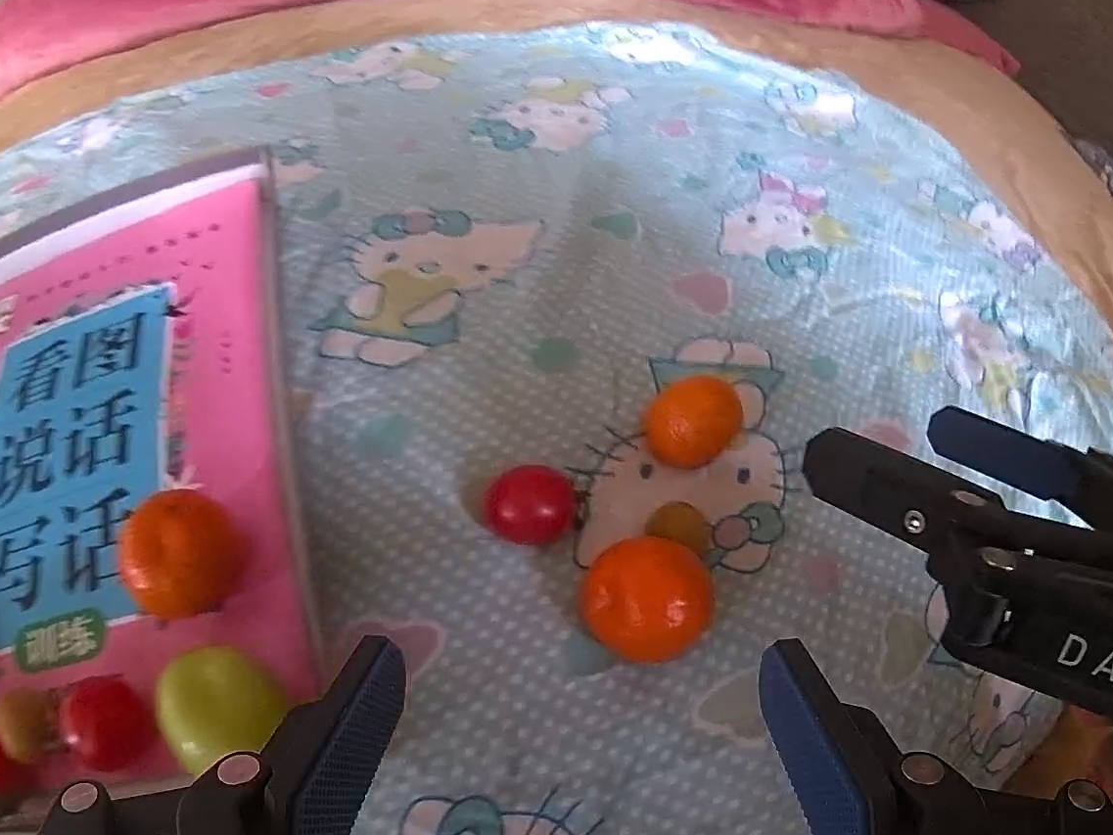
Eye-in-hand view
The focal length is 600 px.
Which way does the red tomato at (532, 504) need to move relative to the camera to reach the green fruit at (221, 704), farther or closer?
Closer.
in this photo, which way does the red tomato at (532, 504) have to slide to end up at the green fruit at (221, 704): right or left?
Left.
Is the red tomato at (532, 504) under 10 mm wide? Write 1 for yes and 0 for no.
0
